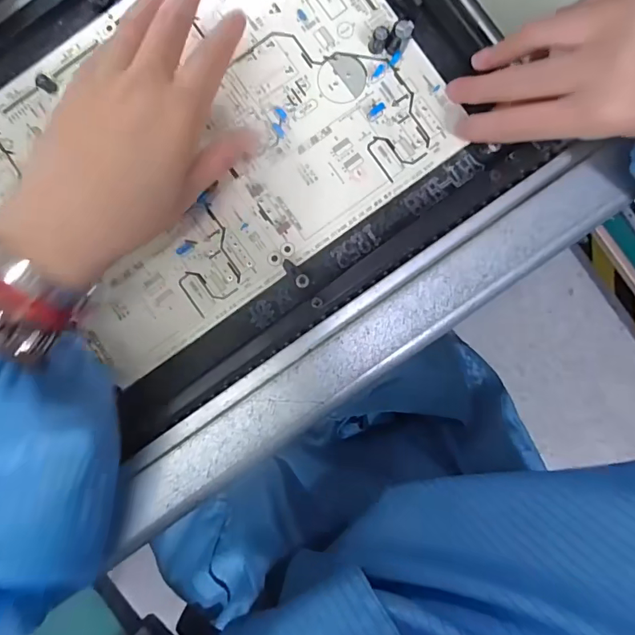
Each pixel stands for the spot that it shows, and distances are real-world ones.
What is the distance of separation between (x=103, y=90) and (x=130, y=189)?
4.7cm

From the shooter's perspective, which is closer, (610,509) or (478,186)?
(610,509)

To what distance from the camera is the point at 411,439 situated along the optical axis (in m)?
0.416

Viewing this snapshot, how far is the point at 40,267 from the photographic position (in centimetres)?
16.2

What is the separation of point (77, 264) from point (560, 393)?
3.926 ft

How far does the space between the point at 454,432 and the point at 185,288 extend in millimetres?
267

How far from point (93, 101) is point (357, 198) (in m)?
0.156

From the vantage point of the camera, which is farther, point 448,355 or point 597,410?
point 597,410

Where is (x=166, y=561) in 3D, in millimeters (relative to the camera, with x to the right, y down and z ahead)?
(-170, 265, 521)

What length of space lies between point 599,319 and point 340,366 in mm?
1055

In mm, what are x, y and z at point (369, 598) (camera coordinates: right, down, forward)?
(23, 129, 231)

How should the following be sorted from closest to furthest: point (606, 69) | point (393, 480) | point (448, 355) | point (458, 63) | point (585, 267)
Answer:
1. point (606, 69)
2. point (458, 63)
3. point (393, 480)
4. point (448, 355)
5. point (585, 267)

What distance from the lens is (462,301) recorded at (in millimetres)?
269

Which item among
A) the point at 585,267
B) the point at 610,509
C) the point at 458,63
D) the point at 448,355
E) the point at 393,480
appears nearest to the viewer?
the point at 610,509

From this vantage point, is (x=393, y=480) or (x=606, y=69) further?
(x=393, y=480)

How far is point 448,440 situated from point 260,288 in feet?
0.752

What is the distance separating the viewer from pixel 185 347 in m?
0.274

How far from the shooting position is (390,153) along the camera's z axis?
0.882 feet

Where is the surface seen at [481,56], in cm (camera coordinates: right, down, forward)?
(9.5, -15.3, 24.9)

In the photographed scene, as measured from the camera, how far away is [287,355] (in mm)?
273

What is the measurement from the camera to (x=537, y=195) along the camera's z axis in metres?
0.269

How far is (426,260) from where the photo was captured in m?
0.269

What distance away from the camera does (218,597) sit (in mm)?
458
